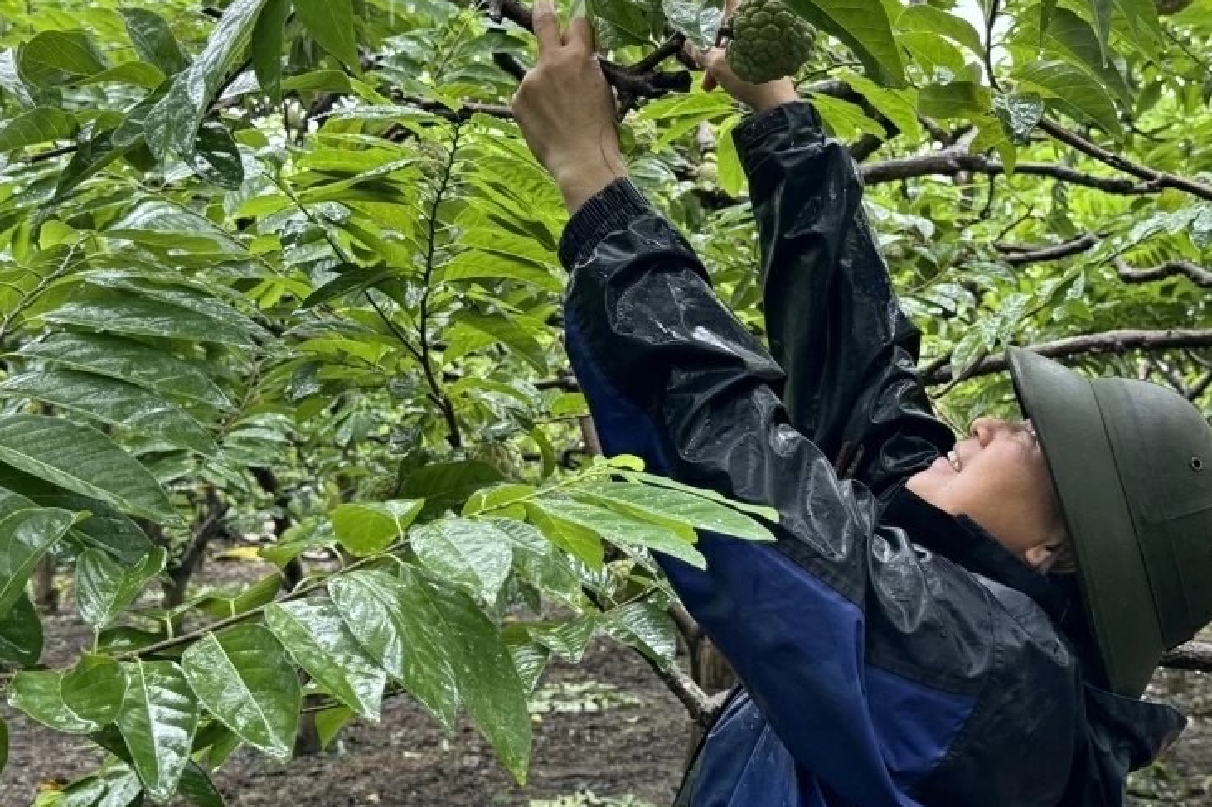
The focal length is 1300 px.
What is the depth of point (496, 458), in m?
2.135
